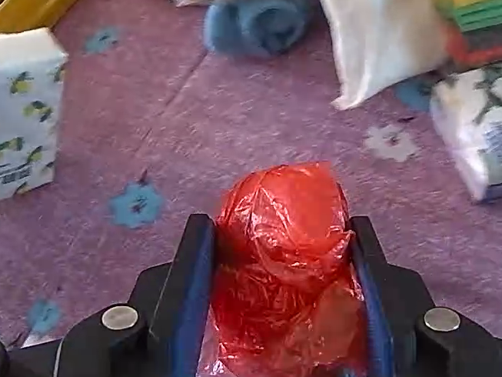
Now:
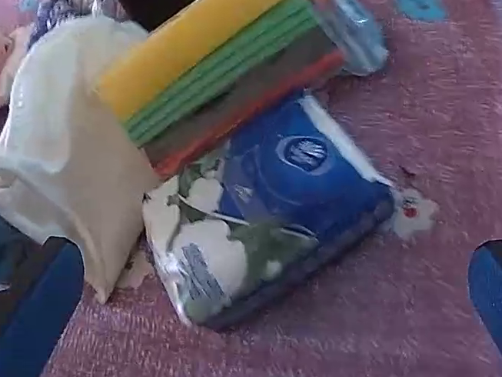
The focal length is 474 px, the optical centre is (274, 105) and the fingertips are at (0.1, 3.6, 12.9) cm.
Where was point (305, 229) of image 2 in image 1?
out of view
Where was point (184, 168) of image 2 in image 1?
[488, 65]
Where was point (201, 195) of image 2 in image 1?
out of view
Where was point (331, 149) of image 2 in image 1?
out of view
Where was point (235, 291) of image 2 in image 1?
out of view
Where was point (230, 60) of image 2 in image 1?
out of view
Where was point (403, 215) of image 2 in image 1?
out of view
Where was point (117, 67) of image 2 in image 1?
out of view
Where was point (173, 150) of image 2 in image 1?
[482, 47]
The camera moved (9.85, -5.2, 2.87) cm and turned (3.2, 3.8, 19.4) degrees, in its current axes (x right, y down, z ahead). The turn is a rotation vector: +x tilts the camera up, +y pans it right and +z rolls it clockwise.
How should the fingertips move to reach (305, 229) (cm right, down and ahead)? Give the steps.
Same point in image 1: out of view, so can't triangulate
Depth by eye ≈ 13.5 cm
Right of the camera = (x - centre x) × depth / focal length = (305 - 274) × 13.5 / 474 = 0.9 cm
Down from the camera = (y - centre y) × depth / focal length = (229 - 105) × 13.5 / 474 = 3.5 cm
From the fingertips = (right, down, depth) - fingertips = (0.9, 3.5, 13.5) - (0.1, 3.6, 12.9) = (0.8, -0.1, 0.6) cm
Is that point where the fingertips would close? maybe
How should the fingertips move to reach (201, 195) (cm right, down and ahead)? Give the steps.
Same point in image 1: out of view, so can't triangulate
Depth by eye ≈ 14.9 cm
Right of the camera = (x - centre x) × depth / focal length = (201 - 274) × 14.9 / 474 = -2.3 cm
Down from the camera = (y - centre y) × depth / focal length = (195 - 105) × 14.9 / 474 = 2.8 cm
From the fingertips = (right, down, depth) - fingertips = (-2.3, 2.8, 14.9) - (0.1, 3.6, 12.9) = (-2.4, -0.8, 2.0) cm
Is that point where the fingertips would close? no
